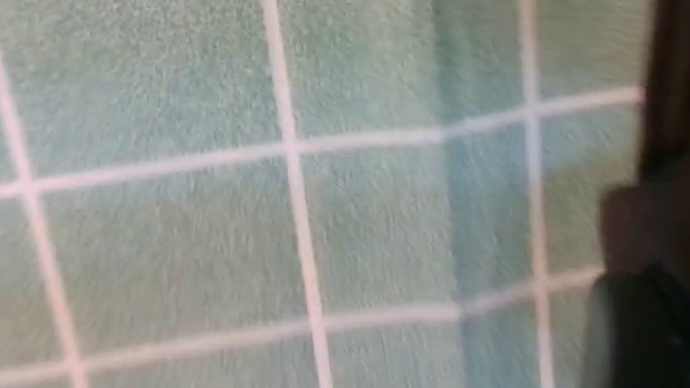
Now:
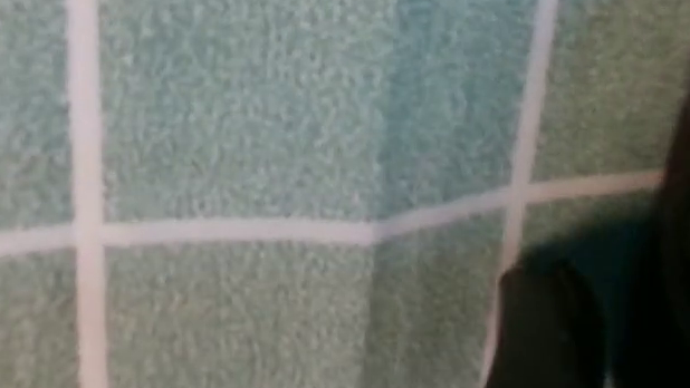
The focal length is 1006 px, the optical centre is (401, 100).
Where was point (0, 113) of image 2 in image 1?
[271, 275]
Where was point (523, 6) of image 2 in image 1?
[523, 191]
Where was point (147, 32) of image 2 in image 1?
[333, 229]
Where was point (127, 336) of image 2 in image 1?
[341, 383]
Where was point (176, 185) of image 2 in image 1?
[356, 302]
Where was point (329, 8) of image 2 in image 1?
[419, 206]
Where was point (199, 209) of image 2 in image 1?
[369, 313]
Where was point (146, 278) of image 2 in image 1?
[347, 351]
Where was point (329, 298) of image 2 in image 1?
[445, 357]
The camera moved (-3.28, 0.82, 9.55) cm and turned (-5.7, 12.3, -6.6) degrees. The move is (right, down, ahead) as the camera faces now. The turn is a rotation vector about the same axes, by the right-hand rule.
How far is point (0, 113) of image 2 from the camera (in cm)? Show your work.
In image 1: (271, 275)
Lens distortion: small
Without the rotation = (271, 275) rotated by (5.7, -12.3, 6.6) degrees = (30, 150)
Shift in y = 150 - 113 = 37 px
Pixels from centre = 150 - 100 = 50 px
Depth = (focal length · move down - pixels from centre · move ahead) / shift = (1006 · 0.82 - 50 · 9.55) / 37 = (824.92 - 477.5) / 37 = 347.42 / 37 = 9.4 cm
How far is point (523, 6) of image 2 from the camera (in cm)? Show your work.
In image 1: (523, 191)
Lens distortion: small
Without the rotation = (523, 191) rotated by (5.7, -12.3, 6.6) degrees = (301, 91)
Shift in x = 301 - 523 = -222 px
Pixels from centre = 301 - 401 = -100 px
Depth = (focal length · move right - pixels from centre · move ahead) / shift = (1006 · (-3.28) - (-100) · 9.55) / (-222) = (-3299.68 - (-955)) / (-222) = -2344.68 / (-222) = 10.6 cm
